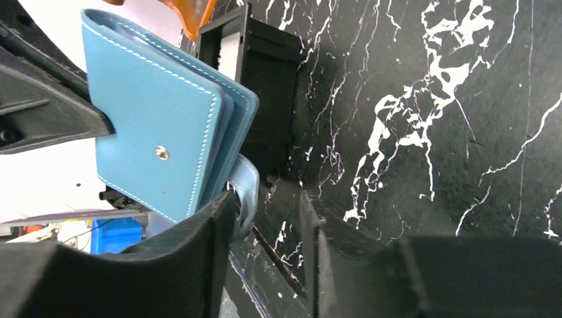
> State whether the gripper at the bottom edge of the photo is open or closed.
It is at least partly open, with a gap between its dark jaws.
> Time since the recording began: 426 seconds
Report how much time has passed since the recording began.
426 seconds have passed since the recording began.
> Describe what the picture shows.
A light blue, stitched, wallet-like item is next to black gripper parts, with a black open container and a black surface with white veins behind it.
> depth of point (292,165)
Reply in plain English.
33.1 centimeters, roughly.
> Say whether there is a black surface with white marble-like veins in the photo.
Yes, there is.
